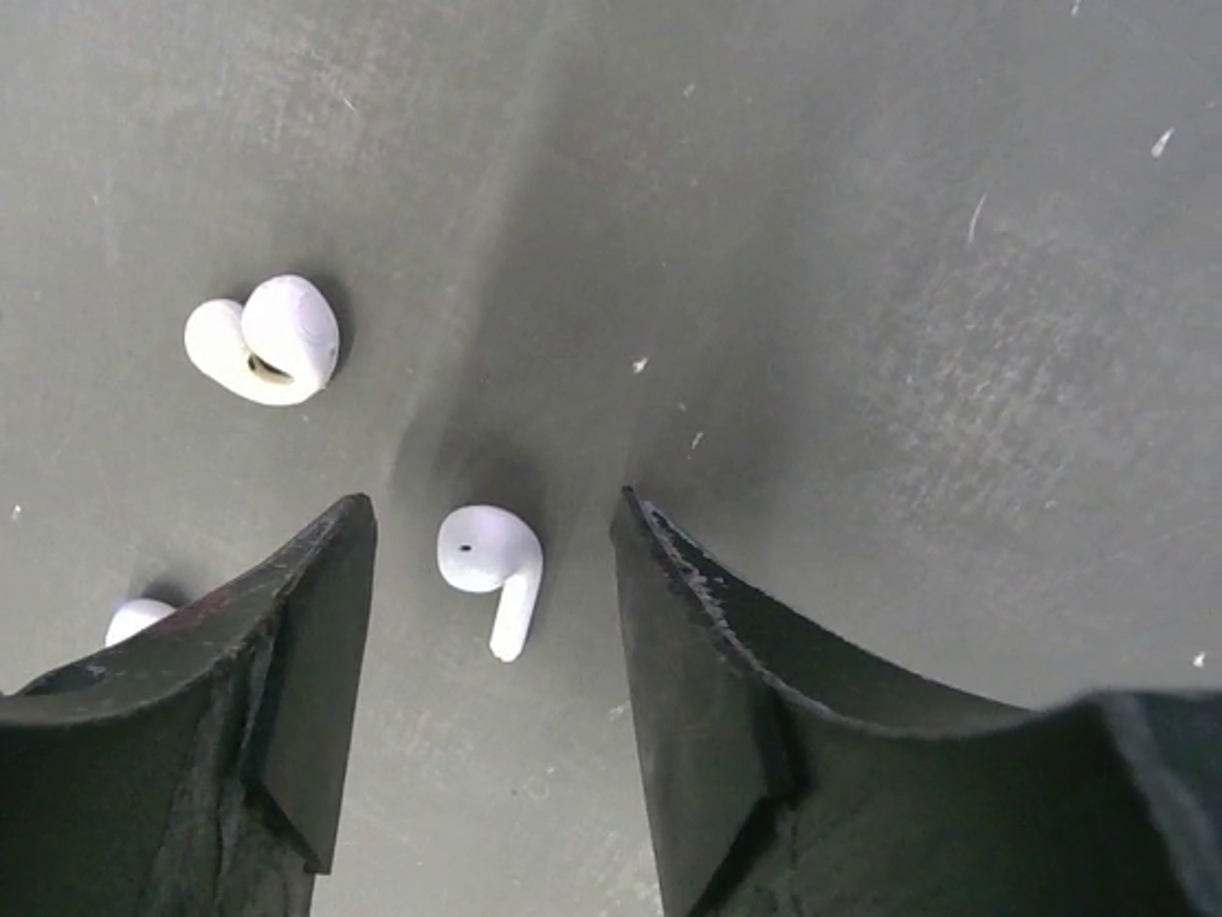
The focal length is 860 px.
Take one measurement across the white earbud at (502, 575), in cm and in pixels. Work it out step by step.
Actual span ≈ 2.5 cm
Endpoints: (459, 511), (531, 619)
Span in the image = sqrt((531 - 459)^2 + (619 - 511)^2) = 130 px
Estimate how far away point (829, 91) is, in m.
0.125
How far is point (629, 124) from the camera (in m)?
0.133
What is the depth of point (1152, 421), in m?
0.126
